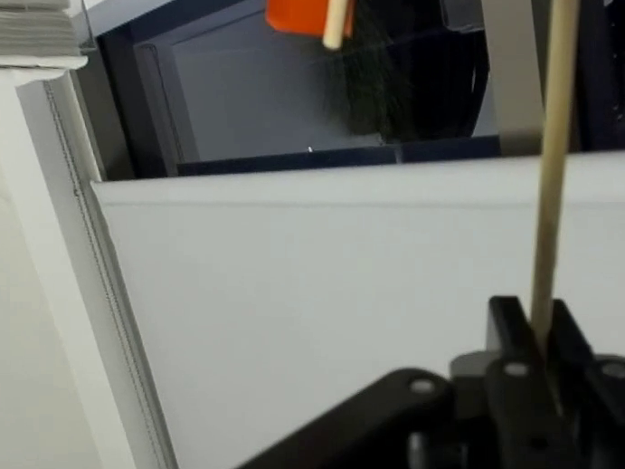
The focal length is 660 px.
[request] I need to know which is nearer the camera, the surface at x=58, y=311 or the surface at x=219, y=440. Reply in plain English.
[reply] The surface at x=219, y=440 is in front.
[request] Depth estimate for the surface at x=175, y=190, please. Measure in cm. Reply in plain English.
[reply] That's 96.8 cm.
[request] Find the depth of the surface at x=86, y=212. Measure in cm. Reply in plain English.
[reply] Somewhere near 123.8 cm.
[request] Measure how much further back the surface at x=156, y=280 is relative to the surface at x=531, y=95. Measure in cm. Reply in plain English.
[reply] The surface at x=156, y=280 is 63.8 cm farther back.
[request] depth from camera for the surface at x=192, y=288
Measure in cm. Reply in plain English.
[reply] Roughly 103.2 cm.
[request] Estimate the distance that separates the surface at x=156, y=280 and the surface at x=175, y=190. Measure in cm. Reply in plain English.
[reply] I'd say 22.4 cm.
